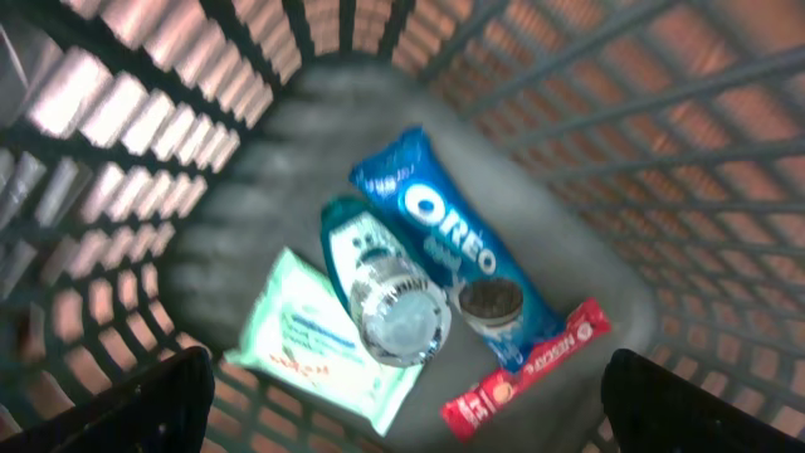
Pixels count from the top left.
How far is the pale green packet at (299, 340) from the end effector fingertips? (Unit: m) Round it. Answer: Approx. 0.20 meters
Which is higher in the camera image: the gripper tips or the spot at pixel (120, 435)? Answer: The gripper tips
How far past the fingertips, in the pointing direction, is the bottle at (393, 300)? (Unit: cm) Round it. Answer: Approx. 4 centimeters
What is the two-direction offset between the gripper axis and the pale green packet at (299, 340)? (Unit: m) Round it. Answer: 0.07 meters to the left, 0.12 meters down
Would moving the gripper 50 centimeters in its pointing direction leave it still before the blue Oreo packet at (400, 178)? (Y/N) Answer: N
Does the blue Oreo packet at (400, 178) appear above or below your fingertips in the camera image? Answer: Above
